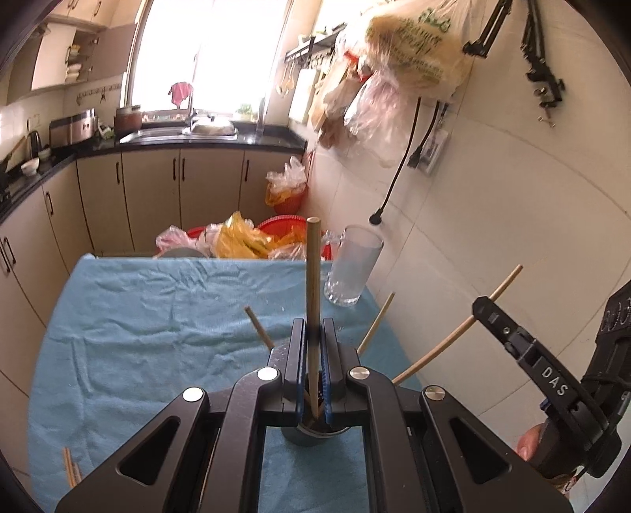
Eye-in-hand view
Query: Order pixel <408, 112> and pixel <239, 157> by distance to the camera: which is closest?
Result: Pixel <408, 112>
Query: Pixel <196, 193> from pixel <504, 386>, distance? Roughly is fine.
Result: 1.5m
Query: I need to know: is pixel <204, 207> over 0.8m from the camera?
Result: Yep
Query: From where this photo was taken, how far away is pixel <138, 211>? Roughly is fine.
Result: 1.2m
Query: Is pixel <310, 201> nearer the camera than pixel <504, 386>, or is it the reverse?
Result: Pixel <504, 386>
